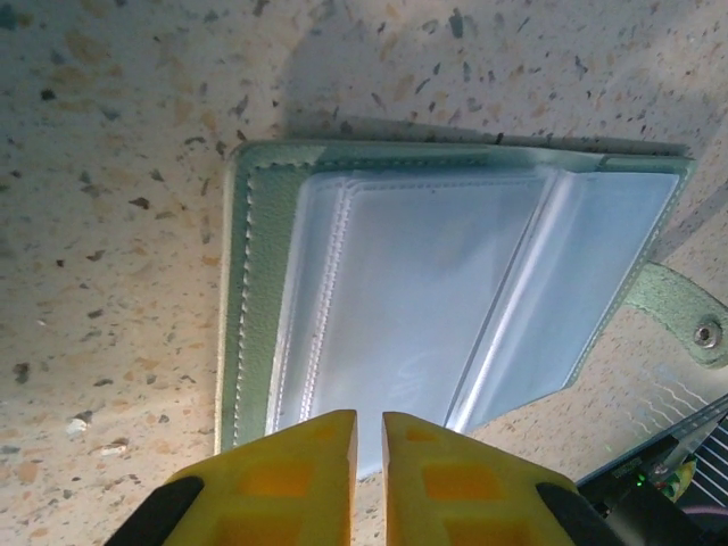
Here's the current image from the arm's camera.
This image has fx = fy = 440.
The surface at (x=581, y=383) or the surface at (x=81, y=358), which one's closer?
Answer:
surface at (x=81, y=358)
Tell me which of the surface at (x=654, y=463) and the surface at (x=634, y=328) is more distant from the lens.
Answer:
surface at (x=654, y=463)
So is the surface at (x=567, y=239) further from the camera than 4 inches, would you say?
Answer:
yes
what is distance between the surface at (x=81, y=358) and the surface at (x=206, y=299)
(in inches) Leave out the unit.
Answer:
0.9
